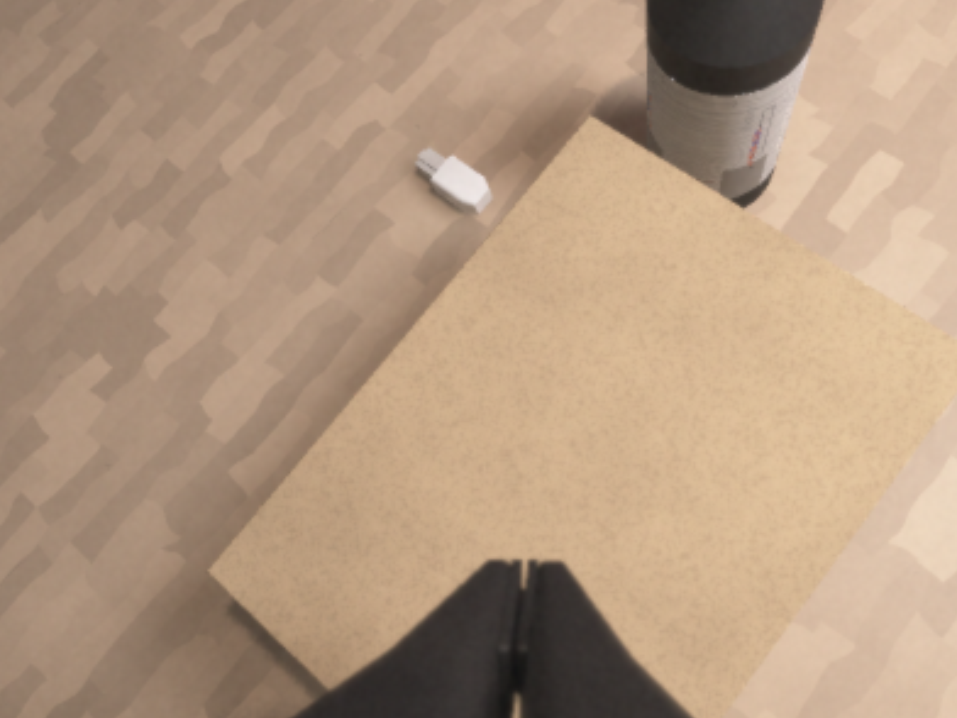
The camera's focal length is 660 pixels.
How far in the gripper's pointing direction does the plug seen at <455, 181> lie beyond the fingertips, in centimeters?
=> 25.4 cm
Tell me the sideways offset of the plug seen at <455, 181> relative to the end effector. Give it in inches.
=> 2.2 in to the left
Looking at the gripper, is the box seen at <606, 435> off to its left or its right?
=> Right
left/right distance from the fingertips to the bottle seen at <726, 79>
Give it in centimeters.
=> 6.1 cm to the right
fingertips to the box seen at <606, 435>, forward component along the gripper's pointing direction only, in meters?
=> 0.090 m
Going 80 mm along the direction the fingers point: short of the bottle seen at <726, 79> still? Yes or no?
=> Yes
